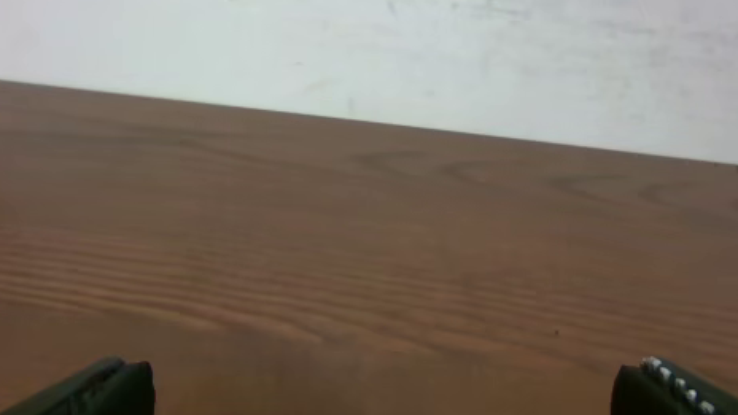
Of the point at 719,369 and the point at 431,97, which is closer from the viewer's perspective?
the point at 719,369

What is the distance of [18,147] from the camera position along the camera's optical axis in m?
0.495

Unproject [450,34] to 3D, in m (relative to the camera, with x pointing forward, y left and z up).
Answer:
(0.548, -0.088, 0.185)

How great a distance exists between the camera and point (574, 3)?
1.709ft

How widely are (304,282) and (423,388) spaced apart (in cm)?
11.5

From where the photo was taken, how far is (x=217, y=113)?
0.599m

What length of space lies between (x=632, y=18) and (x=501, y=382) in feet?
1.377

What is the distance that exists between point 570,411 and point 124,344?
261 mm

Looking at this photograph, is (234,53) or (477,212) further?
(234,53)

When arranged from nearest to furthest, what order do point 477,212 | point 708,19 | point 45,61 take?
point 477,212, point 708,19, point 45,61

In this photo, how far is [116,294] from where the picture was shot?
0.340 meters

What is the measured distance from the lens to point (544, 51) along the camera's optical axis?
549 millimetres

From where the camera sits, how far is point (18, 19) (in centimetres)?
58.4

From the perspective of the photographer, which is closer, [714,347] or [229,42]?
[714,347]

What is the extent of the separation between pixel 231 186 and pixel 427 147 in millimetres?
218

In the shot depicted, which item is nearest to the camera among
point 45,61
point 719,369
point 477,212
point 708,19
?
point 719,369

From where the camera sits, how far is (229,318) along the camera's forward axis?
33.0cm

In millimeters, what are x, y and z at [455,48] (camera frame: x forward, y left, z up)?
(555, -94, 172)

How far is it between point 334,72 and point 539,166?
0.816 ft

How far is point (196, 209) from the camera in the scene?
43.1cm

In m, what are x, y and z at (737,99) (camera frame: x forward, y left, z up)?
(0.556, -0.411, 0.121)

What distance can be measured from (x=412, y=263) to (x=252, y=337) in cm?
13.4

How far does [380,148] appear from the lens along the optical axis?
55.4 centimetres
